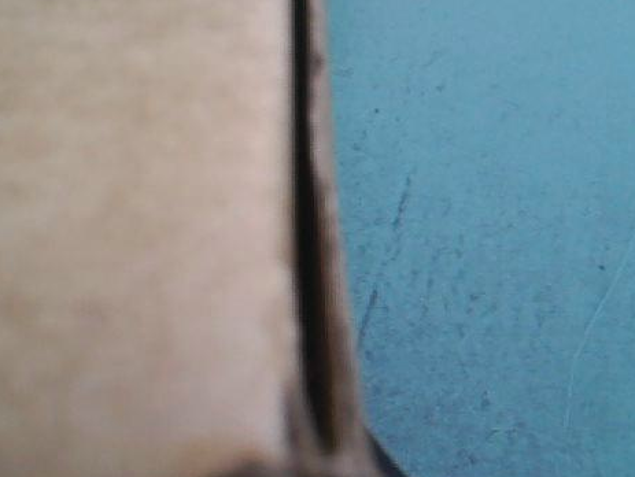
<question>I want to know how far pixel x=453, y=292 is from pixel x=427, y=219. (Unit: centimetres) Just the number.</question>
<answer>3.2</answer>
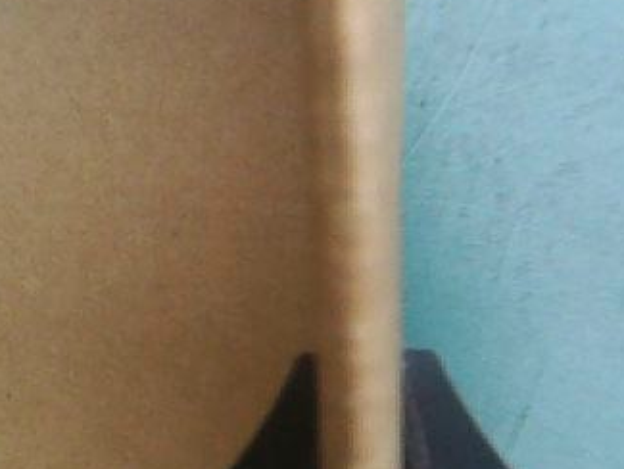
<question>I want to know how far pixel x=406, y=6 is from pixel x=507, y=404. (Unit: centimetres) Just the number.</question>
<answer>13.4</answer>
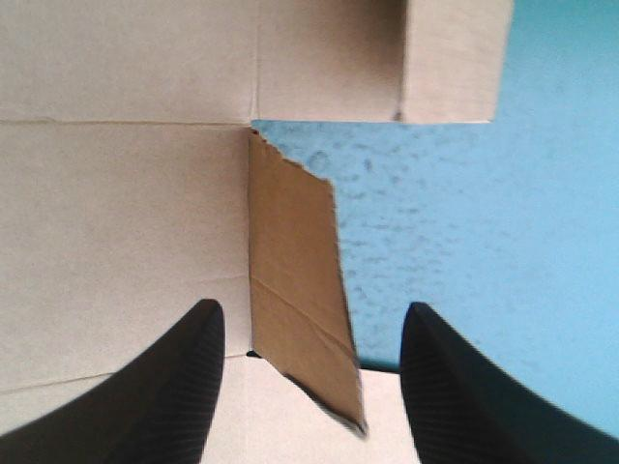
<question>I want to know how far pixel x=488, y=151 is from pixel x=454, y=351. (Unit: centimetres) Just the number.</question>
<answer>15.4</answer>
